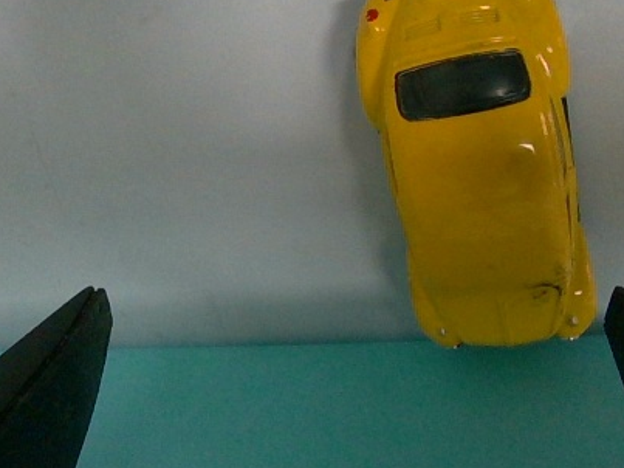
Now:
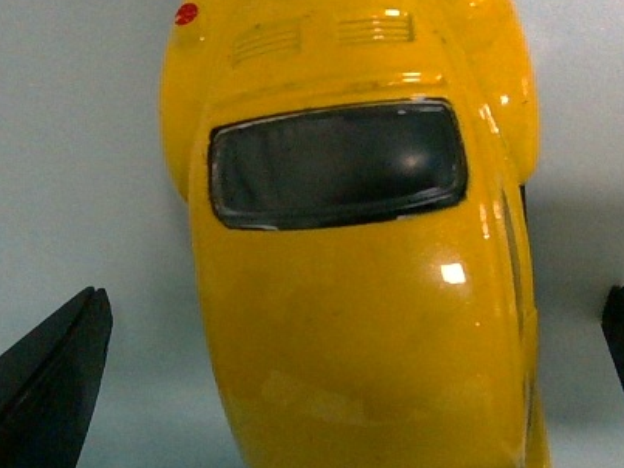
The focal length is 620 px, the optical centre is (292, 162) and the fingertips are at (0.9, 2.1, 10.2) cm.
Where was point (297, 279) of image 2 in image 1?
[445, 142]
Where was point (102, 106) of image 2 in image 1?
[304, 79]
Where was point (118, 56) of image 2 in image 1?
[313, 48]
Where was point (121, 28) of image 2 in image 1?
[315, 31]
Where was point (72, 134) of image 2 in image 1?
[288, 98]
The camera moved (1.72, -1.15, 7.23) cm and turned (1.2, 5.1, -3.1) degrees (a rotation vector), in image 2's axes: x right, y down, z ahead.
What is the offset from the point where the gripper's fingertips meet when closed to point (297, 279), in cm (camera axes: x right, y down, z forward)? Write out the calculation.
In image 1: (445, 142)
Lens distortion: small
Without the rotation = (445, 142) rotated by (-1.2, -5.1, 3.1) degrees = (388, 162)
Parallax in y = 162 - 279 = -117 px
Pixels from centre = 162 - 162 = 0 px
Depth = (focal length * move down - pixels from centre * move ahead) / parallax = (620 * (-1.15) - 0 * 7.23) / (-117) = (-713 - 0) / (-117) = -713 / (-117) = 6.1 cm
Right of the camera = (x - centre x) * depth / focal length = (297 - 292) * 6.1 / 620 = 0.0 cm
Down from the camera = (y - centre y) * depth / focal length = (279 - 162) * 6.1 / 620 = 1.2 cm
From the fingertips = (right, down, depth) - fingertips = (0.0, 1.2, 6.1) - (0.9, 2.1, 10.2) = (-0.9, -0.9, -4.1) cm
Would closing now pinch that exact spot? no
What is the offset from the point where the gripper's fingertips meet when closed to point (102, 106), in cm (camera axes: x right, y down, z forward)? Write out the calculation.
In image 1: (304, 79)
Lens distortion: small
Without the rotation = (304, 79) rotated by (-1.2, -5.1, 3.1) degrees = (253, 91)
Parallax in x = 253 - 102 = 151 px
Pixels from centre = 253 - 292 = -39 px
Depth = (focal length * move right - pixels from centre * move ahead) / parallax = (620 * 1.72 - (-39) * 7.23) / 151 = (1066.4 - (-281.97)) / 151 = 1348.37 / 151 = 8.9 cm
Right of the camera = (x - centre x) * depth / focal length = (102 - 292) * 8.9 / 620 = -2.7 cm
Down from the camera = (y - centre y) * depth / focal length = (106 - 162) * 8.9 / 620 = -0.8 cm
From the fingertips = (right, down, depth) - fingertips = (-2.7, -0.8, 8.9) - (0.9, 2.1, 10.2) = (-3.6, -2.9, -1.3) cm
Would closing now pinch that exact spot? no
